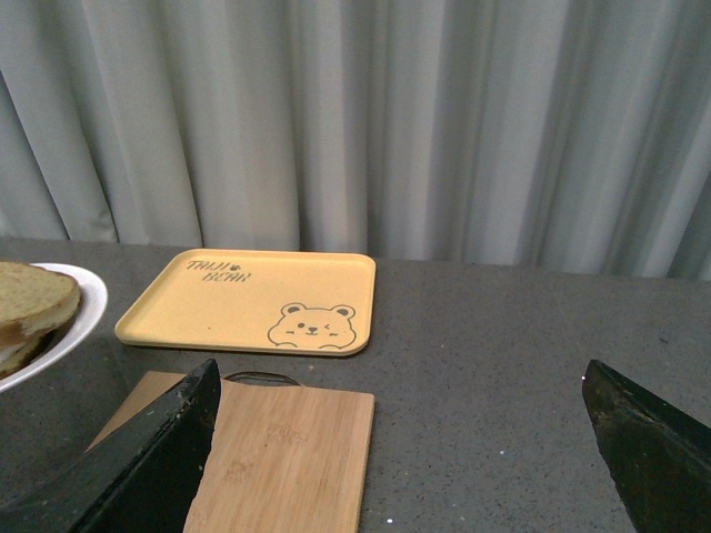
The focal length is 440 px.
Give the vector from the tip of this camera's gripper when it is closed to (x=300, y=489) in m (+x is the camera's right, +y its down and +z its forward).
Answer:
(-0.051, 0.147, 0.243)

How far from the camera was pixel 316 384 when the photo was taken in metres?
0.469

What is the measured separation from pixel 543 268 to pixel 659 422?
0.661m

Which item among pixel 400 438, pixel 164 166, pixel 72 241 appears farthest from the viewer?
pixel 72 241

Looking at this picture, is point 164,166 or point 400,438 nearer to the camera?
point 400,438

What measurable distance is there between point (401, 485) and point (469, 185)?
0.463 meters

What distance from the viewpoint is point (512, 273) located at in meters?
0.679

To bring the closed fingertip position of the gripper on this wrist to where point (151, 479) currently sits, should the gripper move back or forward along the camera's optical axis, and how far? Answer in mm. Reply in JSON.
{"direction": "back", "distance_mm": 28}

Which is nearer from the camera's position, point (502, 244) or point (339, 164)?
point (339, 164)

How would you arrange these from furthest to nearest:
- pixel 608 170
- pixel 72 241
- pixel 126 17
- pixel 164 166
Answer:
pixel 72 241, pixel 164 166, pixel 608 170, pixel 126 17

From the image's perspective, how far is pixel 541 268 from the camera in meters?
0.693

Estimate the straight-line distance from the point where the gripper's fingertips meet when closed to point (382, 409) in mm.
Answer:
359

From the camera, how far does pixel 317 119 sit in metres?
0.627

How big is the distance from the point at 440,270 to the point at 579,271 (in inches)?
8.73

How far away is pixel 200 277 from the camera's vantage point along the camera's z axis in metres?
0.665

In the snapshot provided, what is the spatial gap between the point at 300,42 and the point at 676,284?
0.638 metres

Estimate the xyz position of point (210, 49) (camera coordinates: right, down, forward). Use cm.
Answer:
(-19.0, -29.0, 57.2)

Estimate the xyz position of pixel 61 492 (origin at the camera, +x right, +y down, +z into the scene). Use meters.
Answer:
(-0.042, 0.031, 0.062)

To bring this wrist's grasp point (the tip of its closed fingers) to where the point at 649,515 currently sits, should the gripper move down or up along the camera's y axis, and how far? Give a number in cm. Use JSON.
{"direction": "down", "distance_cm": 2.2}

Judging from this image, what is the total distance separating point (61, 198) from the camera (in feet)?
2.324

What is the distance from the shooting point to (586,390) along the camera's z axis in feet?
0.326

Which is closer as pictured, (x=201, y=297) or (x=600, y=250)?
(x=201, y=297)

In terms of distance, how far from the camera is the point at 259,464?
1.190 feet

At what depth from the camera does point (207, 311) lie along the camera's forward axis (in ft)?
1.928

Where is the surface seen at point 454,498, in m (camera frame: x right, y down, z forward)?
(0.081, 0.185, 0.360)

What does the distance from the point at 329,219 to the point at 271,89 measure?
206mm

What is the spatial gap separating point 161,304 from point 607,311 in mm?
601
